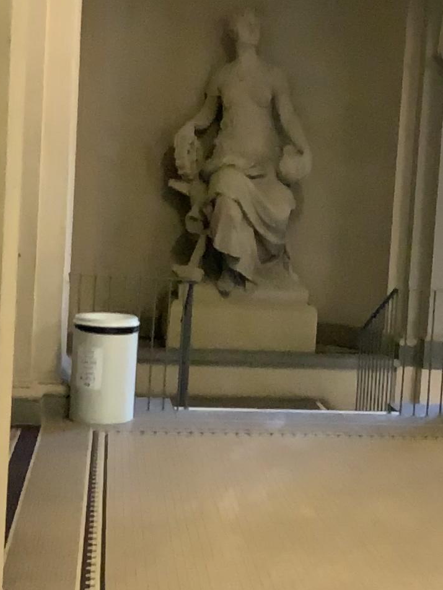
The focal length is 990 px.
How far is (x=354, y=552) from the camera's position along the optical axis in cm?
462

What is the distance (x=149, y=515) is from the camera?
5.04m

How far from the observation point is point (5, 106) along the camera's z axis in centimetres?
273

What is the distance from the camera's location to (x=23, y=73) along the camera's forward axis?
9.88 feet

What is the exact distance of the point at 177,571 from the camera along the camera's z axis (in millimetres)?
4332

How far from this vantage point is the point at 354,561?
4500mm
